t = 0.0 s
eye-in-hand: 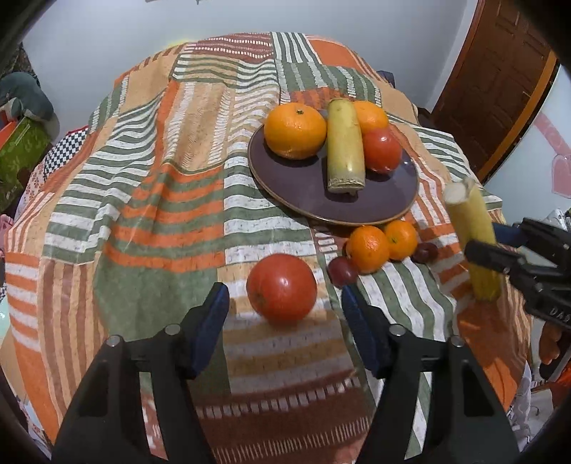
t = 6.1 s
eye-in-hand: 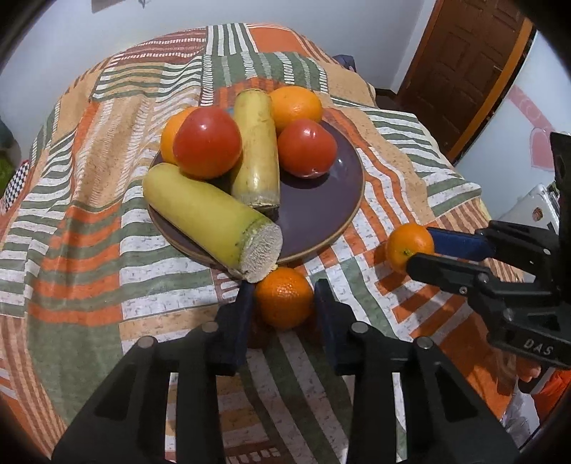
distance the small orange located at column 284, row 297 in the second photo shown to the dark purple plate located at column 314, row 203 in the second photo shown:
3 inches.
